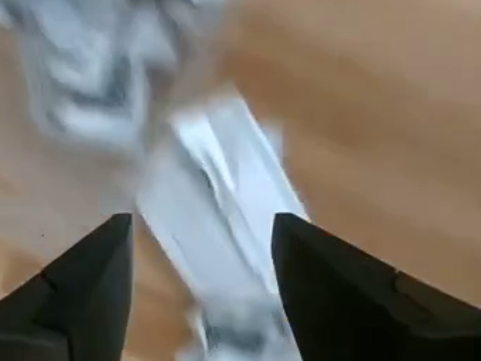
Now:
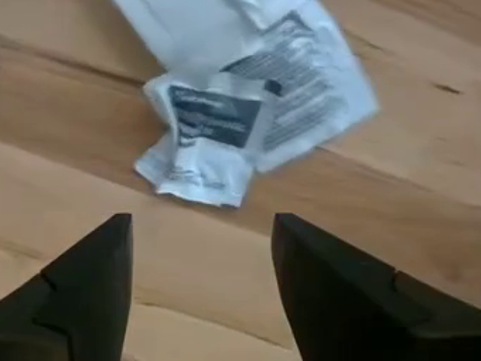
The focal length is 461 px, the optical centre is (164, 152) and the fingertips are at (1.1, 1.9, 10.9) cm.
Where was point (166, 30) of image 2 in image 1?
[202, 278]
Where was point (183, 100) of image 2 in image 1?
[212, 326]
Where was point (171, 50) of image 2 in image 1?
[204, 292]
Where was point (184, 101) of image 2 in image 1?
[213, 327]
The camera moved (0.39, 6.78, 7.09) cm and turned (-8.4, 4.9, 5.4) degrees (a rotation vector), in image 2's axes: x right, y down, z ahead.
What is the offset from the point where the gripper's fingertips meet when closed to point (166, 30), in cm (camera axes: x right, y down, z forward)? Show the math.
In image 1: (202, 278)
Lens distortion: small
With the camera's turn undone = (202, 278) rotated by (8.4, -4.9, -5.4) degrees = (170, 205)
Parallax in y = 205 - 30 = 175 px
Pixels from centre = 205 - 152 = 53 px
Depth = (focal length · move down - pixels from centre · move ahead) / parallax = (461 · 6.78 - 53 · 7.09) / 175 = (3125.58 - 375.77) / 175 = 2749.81 / 175 = 15.7 cm
Right of the camera = (x - centre x) · depth / focal length = (166 - 164) · 15.7 / 461 = 0.1 cm
Down from the camera = (y - centre y) · depth / focal length = (30 - 152) · 15.7 / 461 = -4.2 cm
From the fingertips = (right, down, depth) - fingertips = (0.1, -4.2, 15.7) - (1.1, 1.9, 10.9) = (-1.0, -6.1, 4.8) cm
Is that point where the fingertips would close? no
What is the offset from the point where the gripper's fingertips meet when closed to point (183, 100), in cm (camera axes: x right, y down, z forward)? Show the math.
In image 1: (212, 326)
Lens distortion: small
With the camera's turn undone = (212, 326) rotated by (8.4, -4.9, -5.4) degrees = (183, 248)
Parallax in y = 248 - 100 = 148 px
Pixels from centre = 248 - 152 = 96 px
Depth = (focal length · move down - pixels from centre · move ahead) / parallax = (461 · 6.78 - 96 · 7.09) / 148 = (3125.58 - 680.64) / 148 = 2444.94 / 148 = 16.5 cm
Right of the camera = (x - centre x) · depth / focal length = (183 - 164) · 16.5 / 461 = 0.7 cm
Down from the camera = (y - centre y) · depth / focal length = (100 - 152) · 16.5 / 461 = -1.9 cm
From the fingertips = (right, down, depth) - fingertips = (0.7, -1.9, 16.5) - (1.1, 1.9, 10.9) = (-0.4, -3.8, 5.6) cm
Is that point where the fingertips would close? no
